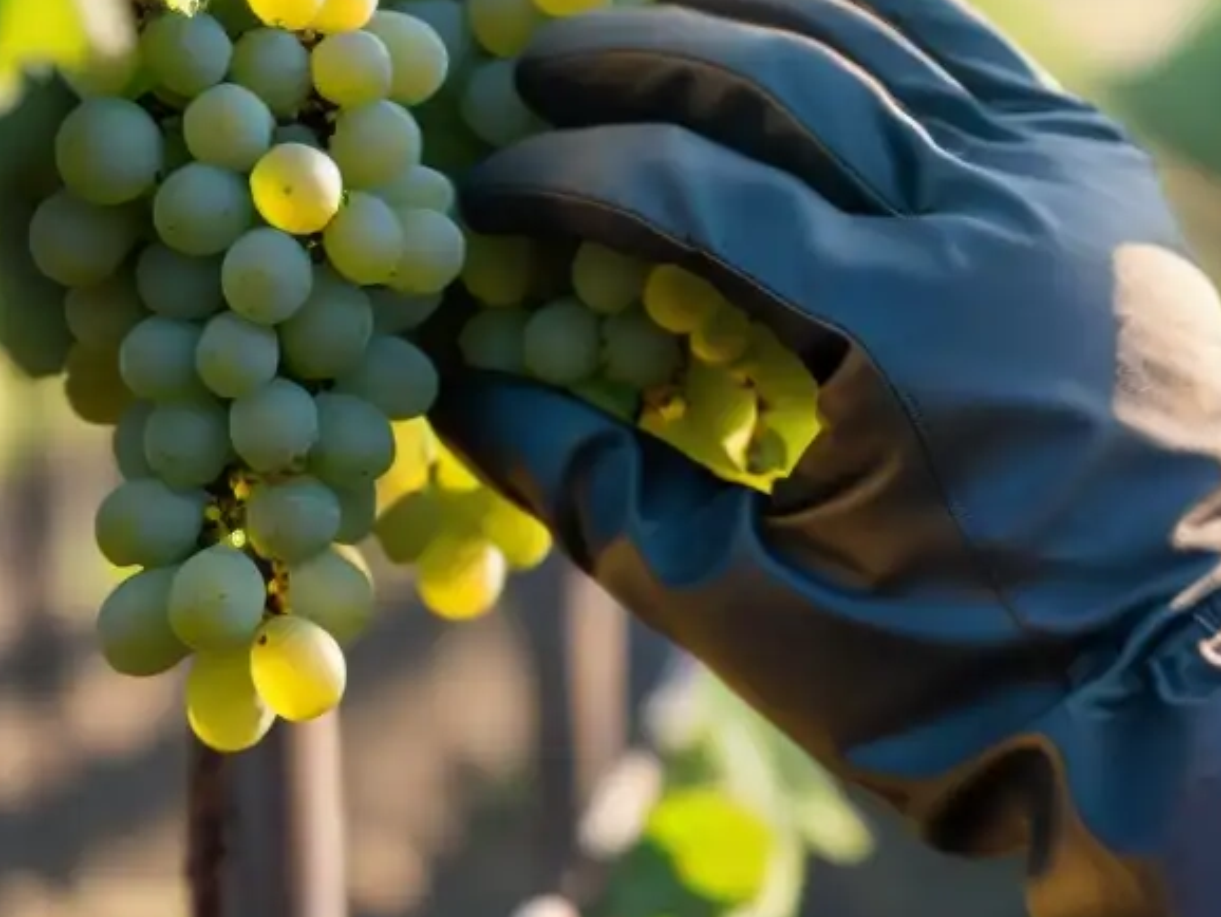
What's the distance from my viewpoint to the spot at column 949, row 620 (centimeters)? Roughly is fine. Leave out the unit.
75
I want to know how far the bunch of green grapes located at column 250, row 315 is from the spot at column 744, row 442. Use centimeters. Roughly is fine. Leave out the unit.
15
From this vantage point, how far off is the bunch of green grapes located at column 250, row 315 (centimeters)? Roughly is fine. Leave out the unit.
67
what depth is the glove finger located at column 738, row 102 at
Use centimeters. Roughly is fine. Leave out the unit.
75
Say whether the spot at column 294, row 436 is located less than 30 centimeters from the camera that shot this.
no
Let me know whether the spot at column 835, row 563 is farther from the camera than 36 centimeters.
yes
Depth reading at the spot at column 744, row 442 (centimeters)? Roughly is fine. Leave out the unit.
79
